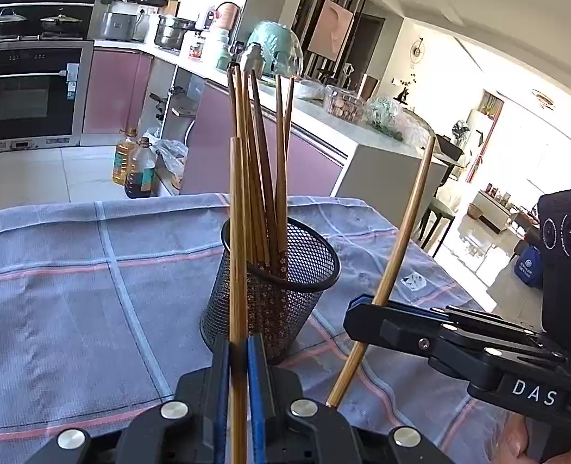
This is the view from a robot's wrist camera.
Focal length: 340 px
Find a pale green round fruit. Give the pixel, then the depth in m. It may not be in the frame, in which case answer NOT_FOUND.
NOT_FOUND
What's the range from the camera to the oven at <26, 98>? Measure in m. It may not be in the frame, in which case answer NOT_FOUND.
1.58 m.
